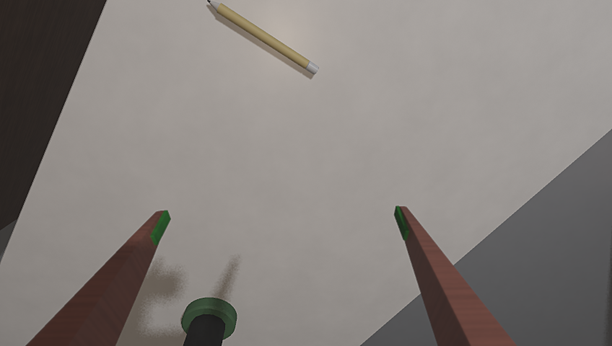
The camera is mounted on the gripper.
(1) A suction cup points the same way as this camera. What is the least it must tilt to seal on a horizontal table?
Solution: 25°.
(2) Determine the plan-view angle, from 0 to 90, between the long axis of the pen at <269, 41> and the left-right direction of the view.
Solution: 31°.
